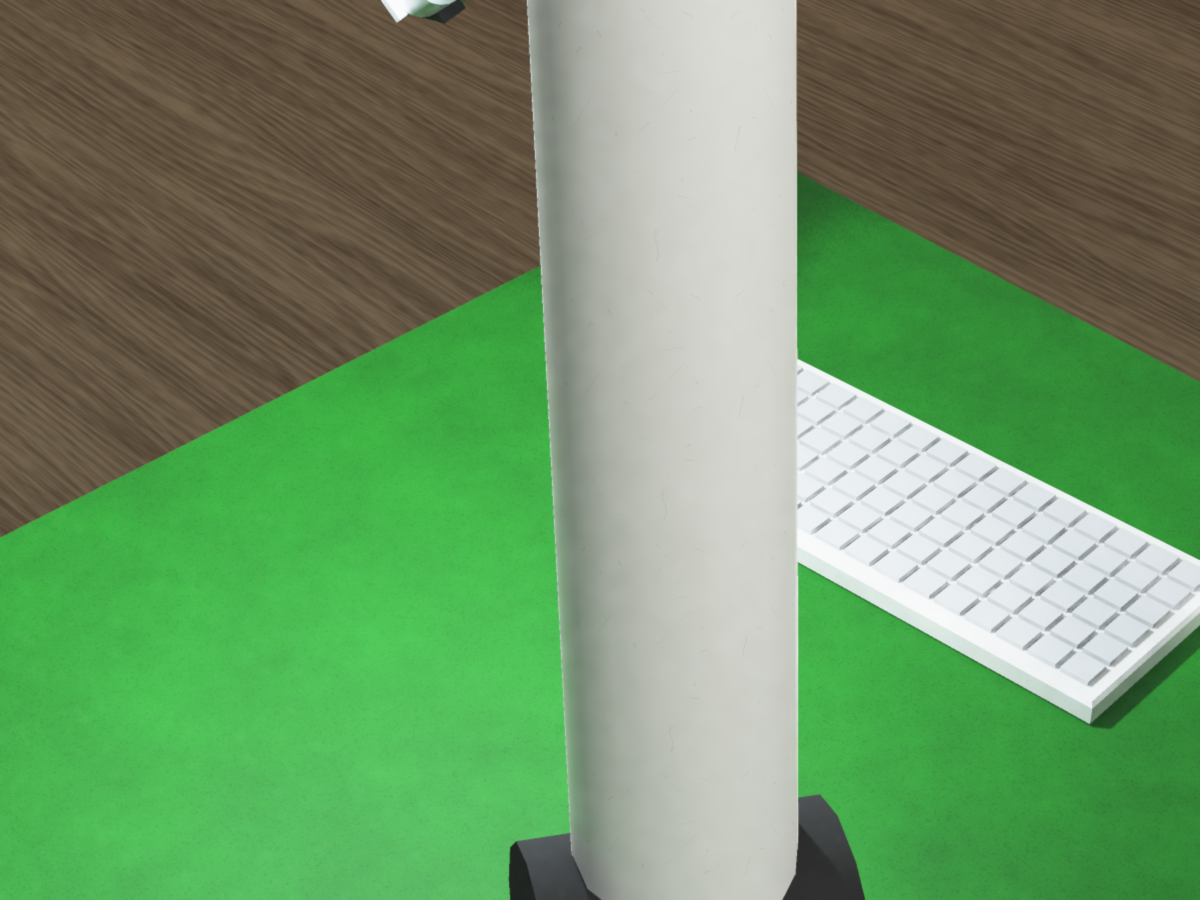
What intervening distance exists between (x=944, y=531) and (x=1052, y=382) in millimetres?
175

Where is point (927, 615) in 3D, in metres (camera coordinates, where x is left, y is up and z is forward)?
(-0.164, -0.083, 1.283)

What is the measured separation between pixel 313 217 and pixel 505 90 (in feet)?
1.36

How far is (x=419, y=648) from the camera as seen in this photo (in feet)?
4.21

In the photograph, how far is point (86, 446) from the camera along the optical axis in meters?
2.98

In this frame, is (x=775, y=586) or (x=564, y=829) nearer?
(x=775, y=586)

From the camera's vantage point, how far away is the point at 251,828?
1.18 meters

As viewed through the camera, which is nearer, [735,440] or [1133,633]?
[735,440]

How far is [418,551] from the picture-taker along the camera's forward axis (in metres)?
1.34

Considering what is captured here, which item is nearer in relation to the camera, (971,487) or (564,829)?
(564,829)

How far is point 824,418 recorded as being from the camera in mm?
1410

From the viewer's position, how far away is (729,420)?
75.7 cm

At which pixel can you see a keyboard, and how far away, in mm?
(983,552), 1316 mm

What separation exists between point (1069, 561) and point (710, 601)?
0.57 meters

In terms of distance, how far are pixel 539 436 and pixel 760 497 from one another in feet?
2.14

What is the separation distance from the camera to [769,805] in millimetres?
829

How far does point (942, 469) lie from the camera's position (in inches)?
53.97

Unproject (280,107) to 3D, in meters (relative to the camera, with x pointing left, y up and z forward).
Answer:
(0.448, 0.481, 3.606)
